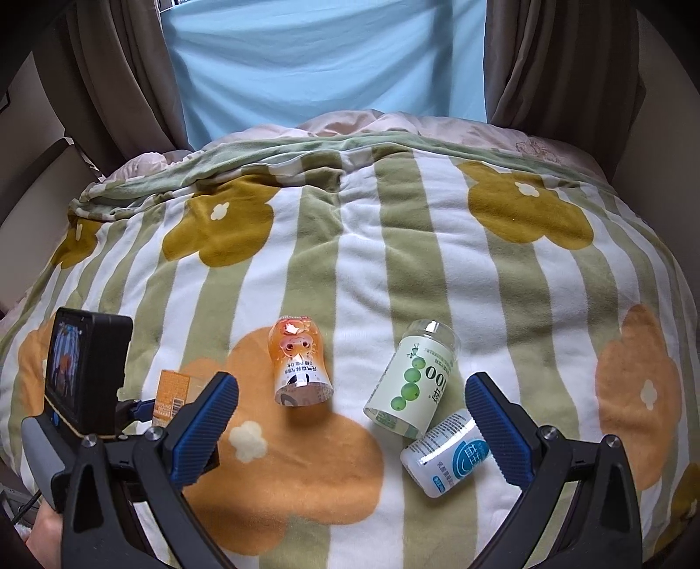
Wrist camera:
Query: the orange cartoon-print cup broader than 10 centimeters
Result: nope
Query: From the image, estimate how long the orange cartoon-print cup really is.
Result: 9.2 centimeters
Query: The blue sheet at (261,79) and the orange cartoon-print cup: which is further from the camera?
Result: the blue sheet
